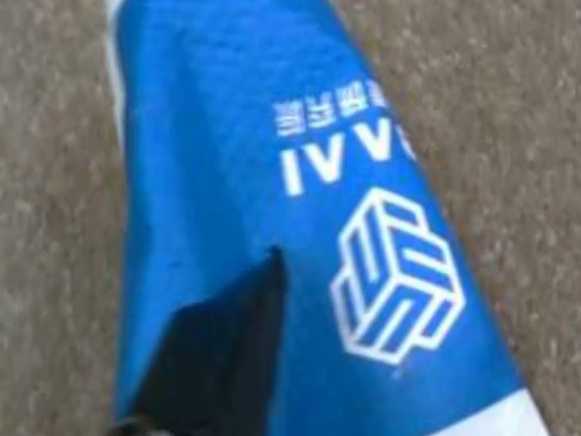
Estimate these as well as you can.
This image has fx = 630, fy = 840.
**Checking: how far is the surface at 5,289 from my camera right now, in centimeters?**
From the lens, the surface at 5,289 is about 17.7 cm away.

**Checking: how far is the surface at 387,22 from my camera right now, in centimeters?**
From the lens, the surface at 387,22 is about 19.0 cm away.

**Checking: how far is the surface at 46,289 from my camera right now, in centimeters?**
From the lens, the surface at 46,289 is about 17.6 cm away.

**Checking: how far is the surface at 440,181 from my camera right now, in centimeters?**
From the lens, the surface at 440,181 is about 17.1 cm away.

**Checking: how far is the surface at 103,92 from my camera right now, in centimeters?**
From the lens, the surface at 103,92 is about 19.3 cm away.

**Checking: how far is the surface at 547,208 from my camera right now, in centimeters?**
From the lens, the surface at 547,208 is about 16.4 cm away.

